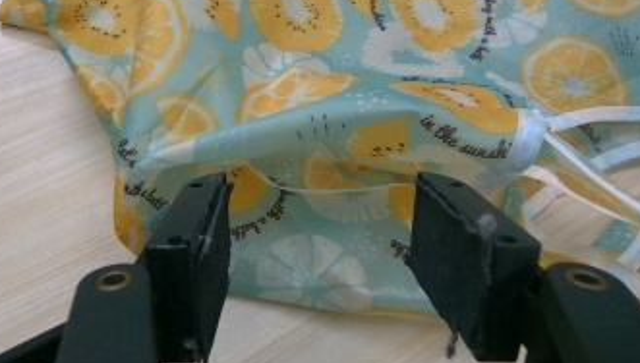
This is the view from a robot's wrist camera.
The range from the camera to the spot at pixel (476, 53) is 8.3 inches.
The spot at pixel (327, 333) sits 6.2 inches from the camera.
Along the camera's viewing axis, the spot at pixel (445, 251) is 3.5 inches out.
From where the picture was taken, the spot at pixel (58, 342) is about 2.5 inches away.
From the look of it, the spot at pixel (358, 114) is 5.0 inches from the camera.
Given the spot at pixel (240, 350) and the spot at pixel (639, 172), the farther one from the lens is the spot at pixel (639, 172).
